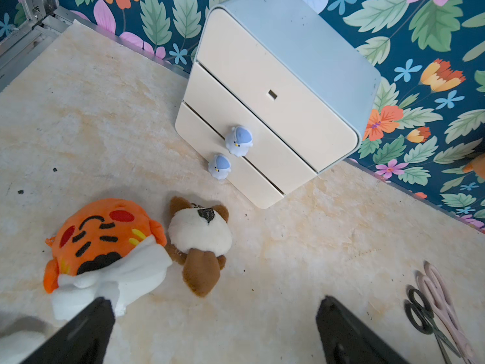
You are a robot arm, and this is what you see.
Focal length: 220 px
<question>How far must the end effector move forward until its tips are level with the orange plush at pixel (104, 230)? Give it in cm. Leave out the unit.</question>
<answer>8.5</answer>
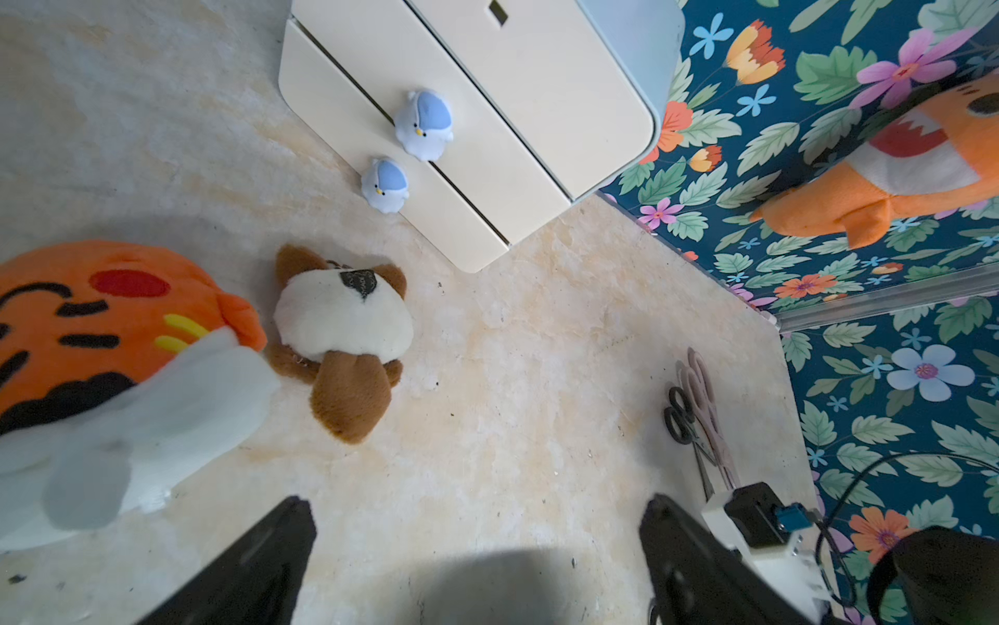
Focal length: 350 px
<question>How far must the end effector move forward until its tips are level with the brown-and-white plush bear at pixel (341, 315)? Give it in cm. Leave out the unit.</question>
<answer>9.9</answer>
